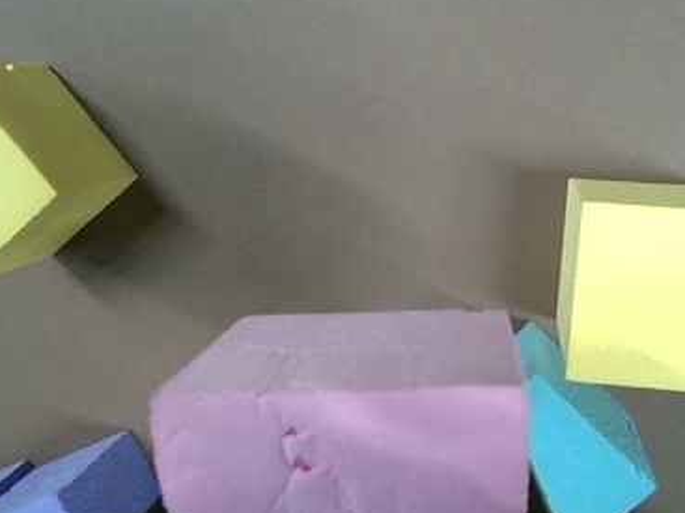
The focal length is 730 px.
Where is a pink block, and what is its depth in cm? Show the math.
Pixel: (340, 454)
Endpoints: (163, 492), (525, 492)
Apparent size = 525 - 163 = 362 px
True size ≈ 6.0 cm
Distance = focal length × true size / apparent size = 730 × 6.0 / 362 = 12.1 cm
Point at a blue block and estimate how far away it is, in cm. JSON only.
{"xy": [590, 459], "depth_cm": 24.7}
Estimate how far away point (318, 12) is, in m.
0.29
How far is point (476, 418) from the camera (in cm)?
11.2
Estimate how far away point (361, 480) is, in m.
0.12
